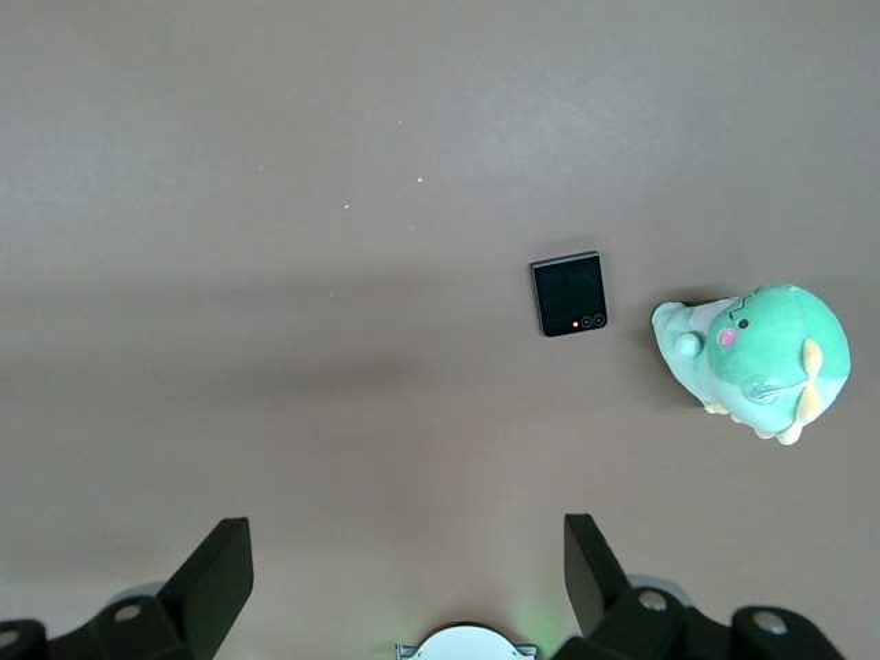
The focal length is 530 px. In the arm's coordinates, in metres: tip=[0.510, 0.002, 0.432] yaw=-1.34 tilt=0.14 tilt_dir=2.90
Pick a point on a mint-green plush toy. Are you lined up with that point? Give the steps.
Mint-green plush toy: pixel (762, 356)
Going straight down, the gripper lands at: (454, 292)
Gap right in the image ~ 0.249 m
Gap up in the image ~ -0.023 m
Image right, in the arm's axes = (cos(yaw), sin(yaw)) = (cos(-1.34), sin(-1.34)) = (0.229, -0.973)
Image up, in the arm's axes = (-sin(yaw), cos(yaw)) = (0.973, 0.229)
Move = gap right * image right + gap up * image up = 0.249 * (0.229, -0.973) + (-0.023) * (0.973, 0.229) = (0.035, -0.248) m
New position = tip + move = (0.510, 0.002) + (0.035, -0.248) = (0.545, -0.246) m
Length of the move = sqrt(0.035**2 + (-0.248)**2) = 0.250 m
Lined up (within 0.02 m)? 0.250 >= 0.02, so no
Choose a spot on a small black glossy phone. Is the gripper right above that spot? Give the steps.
Small black glossy phone: pixel (569, 292)
Going straight down, the gripper lands at: (454, 292)
Gap right in the image ~ 0.125 m
Gap up in the image ~ 0.002 m
Image right, in the arm's axes = (cos(yaw), sin(yaw)) = (cos(-1.34), sin(-1.34)) = (0.229, -0.973)
Image up, in the arm's axes = (-sin(yaw), cos(yaw)) = (0.973, 0.229)
Move = gap right * image right + gap up * image up = 0.125 * (0.229, -0.973) + 0.002 * (0.973, 0.229) = (0.031, -0.121) m
New position = tip + move = (0.510, 0.002) + (0.031, -0.121) = (0.541, -0.119) m
Length of the move = sqrt(0.031**2 + (-0.121)**2) = 0.125 m
Lined up (within 0.02 m)? 0.125 >= 0.02, so no
